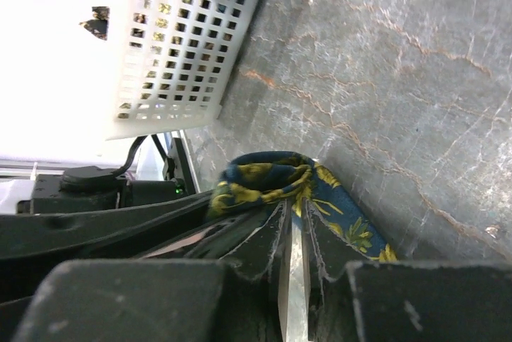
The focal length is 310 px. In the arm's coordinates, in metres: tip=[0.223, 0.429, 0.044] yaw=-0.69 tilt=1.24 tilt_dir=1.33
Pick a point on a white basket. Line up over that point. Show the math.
White basket: at (188, 32)
Where the gripper would land: (343, 207)
Offset right in the picture ≈ -0.102 m
Offset up in the picture ≈ 0.133 m
Picture right, in the arm's axes = (cos(yaw), sin(yaw)) = (cos(-0.69), sin(-0.69)) = (0.771, -0.637)
Picture up, in the arm's axes = (-sin(yaw), cos(yaw)) = (0.637, 0.771)
Move = offset right × picture right + offset up × picture up = -0.102 × (0.771, -0.637) + 0.133 × (0.637, 0.771) = (0.006, 0.168) m
Target = tip + move = (0.223, 0.429) + (0.006, 0.168) = (0.229, 0.597) m
Distance to move = √(0.006² + 0.168²) = 0.168 m
Already lined up (within 0.02 m)? 0.168 ≥ 0.02, so no
